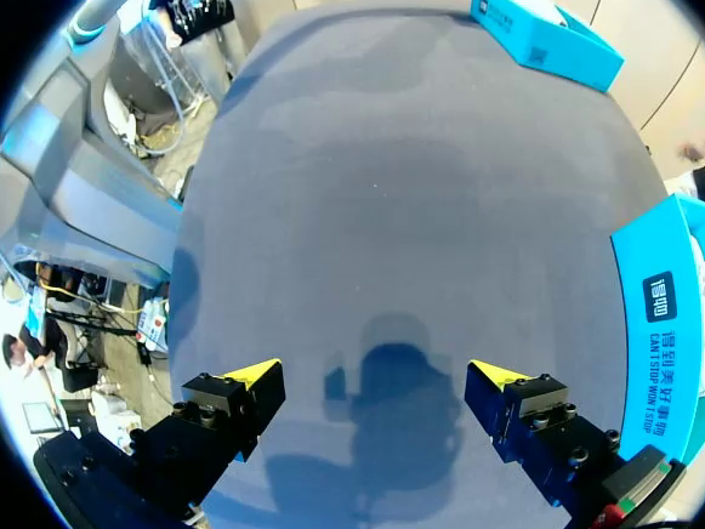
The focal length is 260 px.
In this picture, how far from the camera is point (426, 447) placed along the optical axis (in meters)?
0.205

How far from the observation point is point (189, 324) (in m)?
0.287

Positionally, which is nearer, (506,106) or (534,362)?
(534,362)

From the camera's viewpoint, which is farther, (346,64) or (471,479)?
(346,64)

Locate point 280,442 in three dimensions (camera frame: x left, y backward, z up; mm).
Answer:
(86, -229, -199)

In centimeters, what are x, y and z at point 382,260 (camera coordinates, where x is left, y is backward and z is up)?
(-3.2, -26.6, 0.4)

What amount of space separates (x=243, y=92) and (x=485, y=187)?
1.634 feet

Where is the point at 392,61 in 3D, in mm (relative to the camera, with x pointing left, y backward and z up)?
(-65, -366, 387)

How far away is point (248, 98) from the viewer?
0.399m

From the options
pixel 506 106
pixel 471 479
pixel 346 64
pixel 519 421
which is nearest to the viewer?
pixel 519 421

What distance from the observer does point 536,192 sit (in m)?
0.255

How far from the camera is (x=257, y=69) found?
17.24 inches

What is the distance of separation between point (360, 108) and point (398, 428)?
0.420 metres

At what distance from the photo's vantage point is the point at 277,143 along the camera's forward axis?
0.341m

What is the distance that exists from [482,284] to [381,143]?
21.6 centimetres

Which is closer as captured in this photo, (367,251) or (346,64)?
(367,251)

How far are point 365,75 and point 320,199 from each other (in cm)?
26.8

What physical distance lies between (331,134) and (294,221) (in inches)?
5.56

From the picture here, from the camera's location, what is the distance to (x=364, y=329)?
0.250 m

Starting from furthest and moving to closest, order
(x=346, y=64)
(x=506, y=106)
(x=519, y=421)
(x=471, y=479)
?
(x=346, y=64), (x=506, y=106), (x=471, y=479), (x=519, y=421)

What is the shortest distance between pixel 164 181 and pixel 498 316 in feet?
7.216

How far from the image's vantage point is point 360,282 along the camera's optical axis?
0.864ft

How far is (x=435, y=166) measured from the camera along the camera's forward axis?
0.939 ft
